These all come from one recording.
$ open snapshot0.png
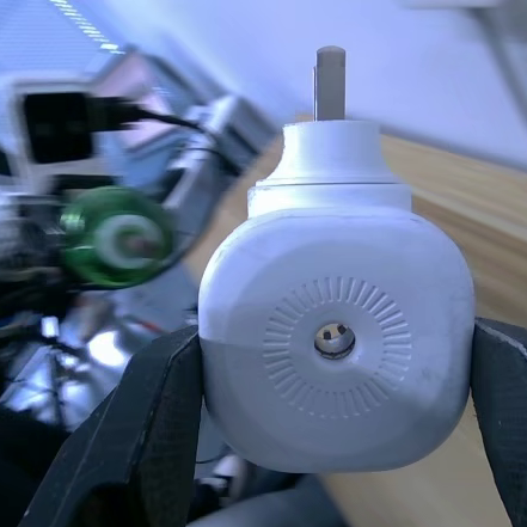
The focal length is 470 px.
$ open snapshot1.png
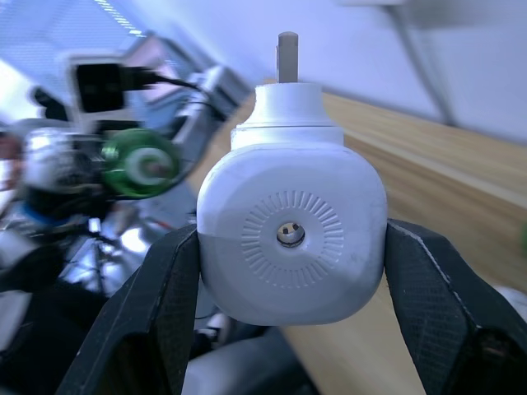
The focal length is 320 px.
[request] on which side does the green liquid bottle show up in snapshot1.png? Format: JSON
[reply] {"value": "left"}
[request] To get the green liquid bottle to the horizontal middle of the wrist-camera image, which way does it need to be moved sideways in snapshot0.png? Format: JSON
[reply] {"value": "right"}
